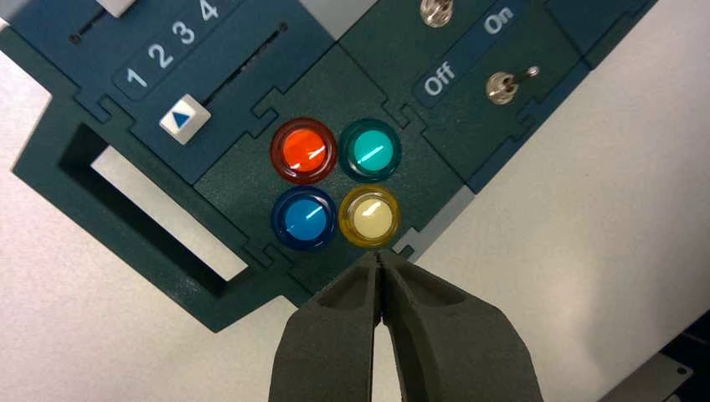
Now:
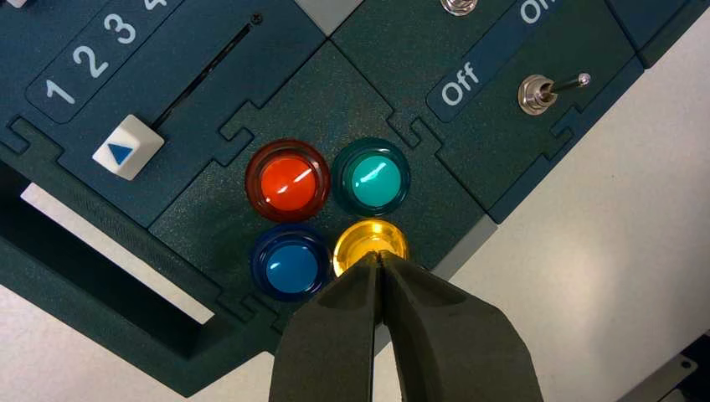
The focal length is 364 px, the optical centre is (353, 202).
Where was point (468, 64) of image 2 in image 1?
[445, 63]
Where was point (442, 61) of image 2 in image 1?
[425, 61]
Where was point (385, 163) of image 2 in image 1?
[380, 139]
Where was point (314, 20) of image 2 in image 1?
[325, 29]
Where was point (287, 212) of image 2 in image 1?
[302, 175]
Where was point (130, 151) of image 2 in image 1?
[187, 117]
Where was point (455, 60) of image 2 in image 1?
[435, 60]
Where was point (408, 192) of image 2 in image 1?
[399, 163]
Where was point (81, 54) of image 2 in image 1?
[154, 51]
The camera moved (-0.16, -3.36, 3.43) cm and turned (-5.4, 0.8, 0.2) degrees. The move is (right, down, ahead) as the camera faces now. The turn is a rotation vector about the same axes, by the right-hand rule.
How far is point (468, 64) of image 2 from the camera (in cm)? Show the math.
Match in image 1: (445, 63)
Lens distortion: small
With the camera's turn undone = (445, 63) rotated by (5.4, -0.8, -0.2) degrees = (443, 22)
Parallax in y = 22 - 64 = -42 px
Pixels from centre = 22 - 202 = -180 px
Depth = (focal length · move down - pixels from centre · move ahead) / parallax = (364 · (-3.36) - (-180) · 3.43) / (-42) = (-1223.04 - (-617.4)) / (-42) = -605.64 / (-42) = 14.4 cm
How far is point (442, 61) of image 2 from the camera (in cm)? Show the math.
Match in image 1: (425, 61)
Lens distortion: small
With the camera's turn undone = (425, 61) rotated by (5.4, -0.8, -0.2) degrees = (422, 20)
Parallax in y = 20 - 61 = -41 px
Pixels from centre = 20 - 202 = -182 px
Depth = (focal length · move down - pixels from centre · move ahead) / parallax = (364 · (-3.36) - (-182) · 3.43) / (-41) = (-1223.04 - (-624.26)) / (-41) = -598.78 / (-41) = 14.6 cm
